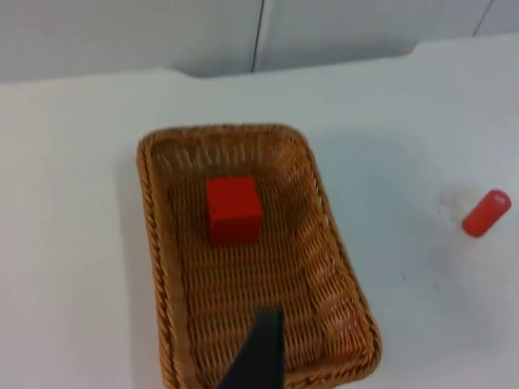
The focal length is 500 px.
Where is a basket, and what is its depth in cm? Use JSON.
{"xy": [154, 236], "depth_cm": 46.7}
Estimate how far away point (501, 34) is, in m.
0.89
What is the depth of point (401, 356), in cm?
50.2
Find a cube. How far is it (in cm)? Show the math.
Position in the image: (234, 210)
Edges: (232, 176), (237, 243)
Apparent span = √((237 − 232)² + (243 − 176)²) = 67 px
Actual span ≈ 7.2 cm
Depth = focal length × actual span / apparent span = 500 × 7.2 / 67 = 53.7 cm
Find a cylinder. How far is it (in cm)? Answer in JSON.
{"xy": [486, 213], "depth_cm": 57.6}
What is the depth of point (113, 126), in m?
0.62
